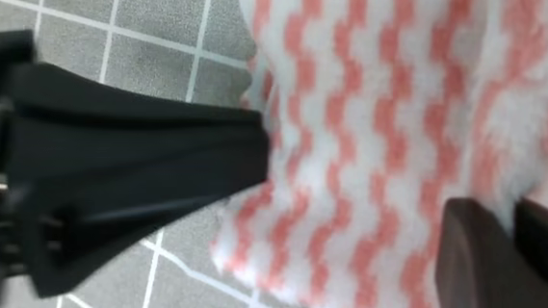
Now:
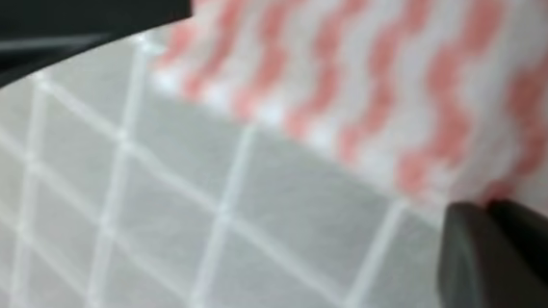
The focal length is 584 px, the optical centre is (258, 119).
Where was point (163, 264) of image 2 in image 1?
out of view
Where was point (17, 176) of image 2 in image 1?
out of view
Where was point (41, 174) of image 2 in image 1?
out of view
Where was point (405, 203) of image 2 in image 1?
out of view
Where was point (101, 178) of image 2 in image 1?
out of view
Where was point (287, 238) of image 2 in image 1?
out of view
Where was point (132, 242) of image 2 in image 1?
out of view
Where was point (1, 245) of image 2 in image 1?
out of view
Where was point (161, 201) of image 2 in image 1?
out of view
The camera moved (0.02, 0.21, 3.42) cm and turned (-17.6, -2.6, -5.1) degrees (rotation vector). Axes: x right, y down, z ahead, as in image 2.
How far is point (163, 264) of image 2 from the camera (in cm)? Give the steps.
Match in image 1: out of view, so can't triangulate
Depth ~ 22.1 cm
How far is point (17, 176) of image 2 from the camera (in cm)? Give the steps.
Match in image 1: out of view, so can't triangulate
Depth ~ 27.1 cm
